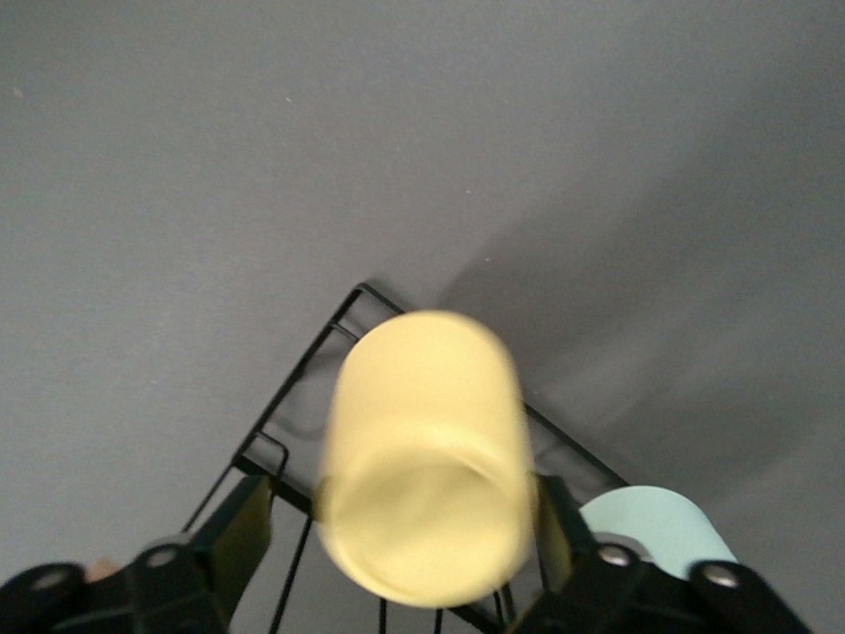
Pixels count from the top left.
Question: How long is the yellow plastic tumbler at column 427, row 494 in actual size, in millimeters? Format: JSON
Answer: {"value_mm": 100}

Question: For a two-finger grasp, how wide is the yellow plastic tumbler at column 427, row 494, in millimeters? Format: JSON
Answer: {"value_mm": 63}

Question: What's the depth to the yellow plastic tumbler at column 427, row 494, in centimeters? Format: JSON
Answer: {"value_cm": 14.1}

